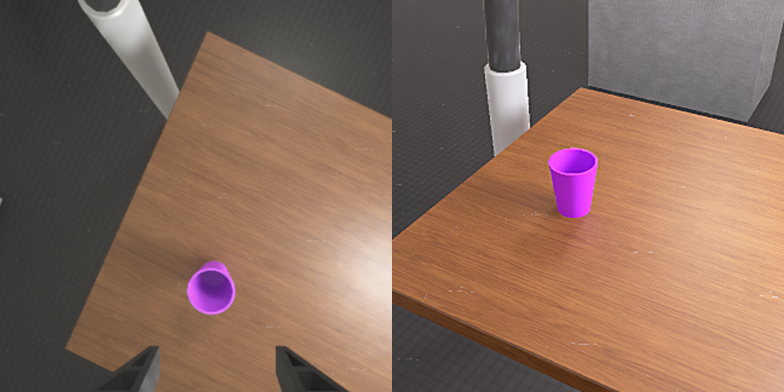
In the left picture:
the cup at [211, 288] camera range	0.443 m.
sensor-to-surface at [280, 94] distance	0.442 m.
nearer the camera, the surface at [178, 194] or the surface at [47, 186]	The surface at [178, 194].
